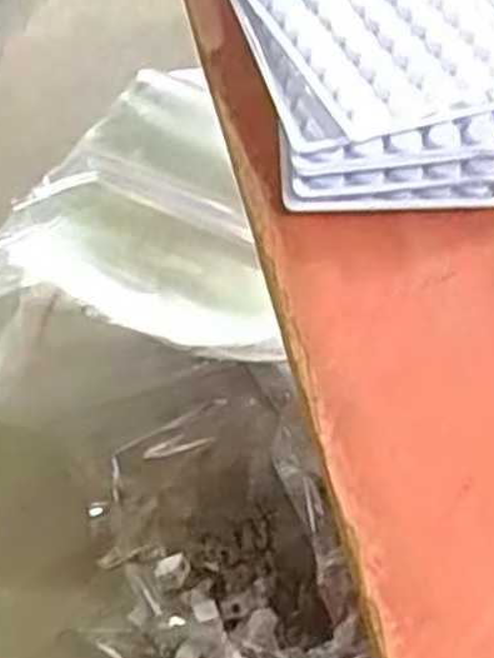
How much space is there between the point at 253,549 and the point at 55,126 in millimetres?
580

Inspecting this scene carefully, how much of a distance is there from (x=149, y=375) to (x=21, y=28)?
62.4 centimetres

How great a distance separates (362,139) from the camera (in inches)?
13.88

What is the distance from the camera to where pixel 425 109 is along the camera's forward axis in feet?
1.15

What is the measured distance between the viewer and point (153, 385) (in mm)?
789

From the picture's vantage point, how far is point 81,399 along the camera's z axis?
2.624 ft

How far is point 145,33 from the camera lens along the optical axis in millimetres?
1194

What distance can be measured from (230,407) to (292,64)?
0.43 m

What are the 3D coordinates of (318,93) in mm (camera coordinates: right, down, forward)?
(28, -94, 359)

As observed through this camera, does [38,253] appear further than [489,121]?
Yes

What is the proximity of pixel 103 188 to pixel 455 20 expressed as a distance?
1.713ft

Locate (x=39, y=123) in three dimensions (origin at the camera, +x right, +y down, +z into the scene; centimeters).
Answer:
(-24.8, -24.8, 111.7)

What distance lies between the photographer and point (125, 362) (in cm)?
77.3

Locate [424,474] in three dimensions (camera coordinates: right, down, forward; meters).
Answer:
(0.059, 0.048, 0.309)

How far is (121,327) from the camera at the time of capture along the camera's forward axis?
751 mm

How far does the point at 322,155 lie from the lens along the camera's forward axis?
35.3cm

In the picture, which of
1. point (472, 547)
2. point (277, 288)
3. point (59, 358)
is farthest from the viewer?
point (59, 358)

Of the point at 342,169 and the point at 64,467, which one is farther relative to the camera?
the point at 64,467

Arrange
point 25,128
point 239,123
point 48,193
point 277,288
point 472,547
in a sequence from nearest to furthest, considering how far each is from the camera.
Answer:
point 472,547 → point 277,288 → point 239,123 → point 48,193 → point 25,128

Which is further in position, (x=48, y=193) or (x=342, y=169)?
(x=48, y=193)

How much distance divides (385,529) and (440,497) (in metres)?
0.02

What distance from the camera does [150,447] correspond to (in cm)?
71.7

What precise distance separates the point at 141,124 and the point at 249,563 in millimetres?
399
